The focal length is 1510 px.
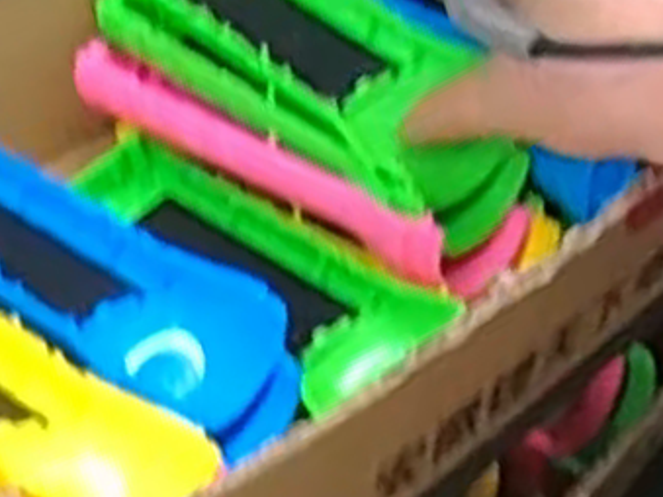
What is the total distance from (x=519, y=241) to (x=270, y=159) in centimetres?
7.8

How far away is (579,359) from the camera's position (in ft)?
1.35

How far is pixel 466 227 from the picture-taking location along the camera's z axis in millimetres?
453

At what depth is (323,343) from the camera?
1.428 ft

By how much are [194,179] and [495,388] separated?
0.486ft

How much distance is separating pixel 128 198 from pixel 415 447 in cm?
17.6

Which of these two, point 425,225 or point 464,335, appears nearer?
point 464,335

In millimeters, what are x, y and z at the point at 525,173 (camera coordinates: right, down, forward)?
(58, -22, 447)

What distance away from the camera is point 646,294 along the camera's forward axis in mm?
424

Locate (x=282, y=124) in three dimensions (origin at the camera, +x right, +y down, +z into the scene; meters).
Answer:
(-0.014, -0.037, 0.449)

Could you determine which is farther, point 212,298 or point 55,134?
point 55,134

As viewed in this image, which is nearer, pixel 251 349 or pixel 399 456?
pixel 399 456

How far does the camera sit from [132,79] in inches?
18.75

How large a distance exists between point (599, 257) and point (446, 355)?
0.06 m

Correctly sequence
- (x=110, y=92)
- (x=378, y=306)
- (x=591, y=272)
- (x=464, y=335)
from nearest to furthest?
(x=464, y=335) < (x=591, y=272) < (x=378, y=306) < (x=110, y=92)

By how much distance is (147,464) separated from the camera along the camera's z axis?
1.176 ft

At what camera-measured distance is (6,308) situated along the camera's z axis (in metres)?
0.40

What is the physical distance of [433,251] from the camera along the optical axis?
1.370 feet

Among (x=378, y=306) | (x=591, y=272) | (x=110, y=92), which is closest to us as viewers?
(x=591, y=272)

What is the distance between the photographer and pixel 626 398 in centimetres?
53.4

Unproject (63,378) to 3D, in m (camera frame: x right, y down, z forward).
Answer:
(-0.067, 0.032, 0.374)

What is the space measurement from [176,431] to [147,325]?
61 millimetres

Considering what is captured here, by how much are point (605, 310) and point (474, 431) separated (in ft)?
0.17
